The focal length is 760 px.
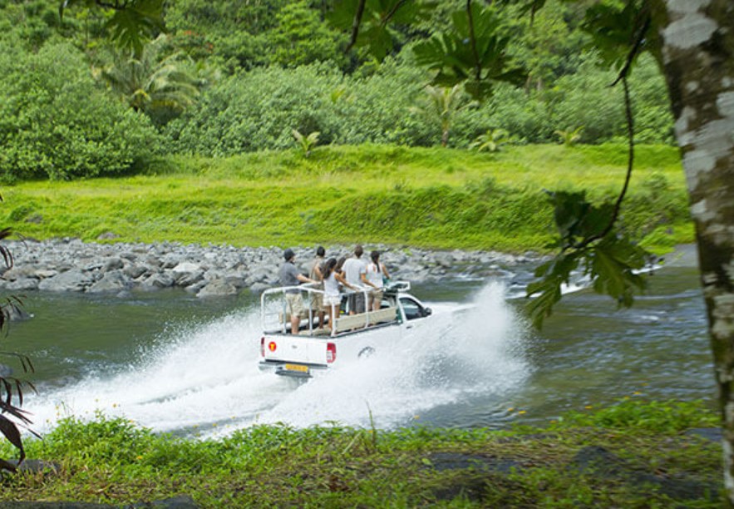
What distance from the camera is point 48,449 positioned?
6867 mm

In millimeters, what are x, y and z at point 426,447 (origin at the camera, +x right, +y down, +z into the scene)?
(459, 1505, 5938)

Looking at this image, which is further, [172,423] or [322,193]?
[322,193]

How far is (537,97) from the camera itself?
4719cm

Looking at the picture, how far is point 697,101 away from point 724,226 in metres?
0.40

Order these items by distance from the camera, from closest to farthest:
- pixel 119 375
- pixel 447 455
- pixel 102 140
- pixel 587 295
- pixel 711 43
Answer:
pixel 711 43
pixel 447 455
pixel 119 375
pixel 587 295
pixel 102 140

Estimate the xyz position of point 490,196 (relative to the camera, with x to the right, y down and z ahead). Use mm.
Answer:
(4907, -2289, 30219)

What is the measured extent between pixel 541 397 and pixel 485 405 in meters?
0.91

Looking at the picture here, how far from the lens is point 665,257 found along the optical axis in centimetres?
2483

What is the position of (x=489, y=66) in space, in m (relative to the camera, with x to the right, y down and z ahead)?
(0.55, -0.85, 3.46)

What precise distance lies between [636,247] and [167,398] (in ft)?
30.2

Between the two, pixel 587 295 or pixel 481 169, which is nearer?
pixel 587 295

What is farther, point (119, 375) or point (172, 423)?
point (119, 375)

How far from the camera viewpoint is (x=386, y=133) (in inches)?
1718

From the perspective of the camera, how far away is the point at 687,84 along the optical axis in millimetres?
2418

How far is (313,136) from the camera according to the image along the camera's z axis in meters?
39.6

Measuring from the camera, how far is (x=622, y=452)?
483cm

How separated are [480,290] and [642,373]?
32.3 ft

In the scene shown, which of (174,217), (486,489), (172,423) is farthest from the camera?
(174,217)

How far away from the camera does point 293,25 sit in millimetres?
51906

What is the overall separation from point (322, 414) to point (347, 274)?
10.3 ft

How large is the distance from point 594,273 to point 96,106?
41.4m

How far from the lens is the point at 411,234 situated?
30359 mm
